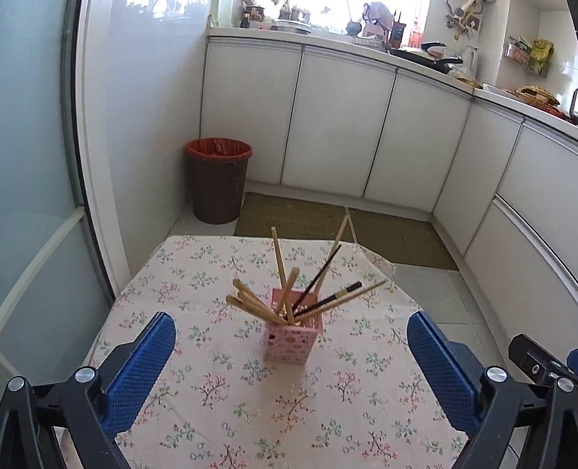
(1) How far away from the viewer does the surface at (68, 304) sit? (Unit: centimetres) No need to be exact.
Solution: 34
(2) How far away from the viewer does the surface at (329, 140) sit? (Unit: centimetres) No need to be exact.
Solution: 121
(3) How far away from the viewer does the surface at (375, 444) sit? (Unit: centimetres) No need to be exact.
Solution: 31
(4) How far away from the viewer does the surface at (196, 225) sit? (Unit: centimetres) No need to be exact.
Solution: 113
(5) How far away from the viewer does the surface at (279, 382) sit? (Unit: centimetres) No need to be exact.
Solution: 39
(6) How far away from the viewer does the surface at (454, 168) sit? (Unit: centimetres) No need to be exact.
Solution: 119
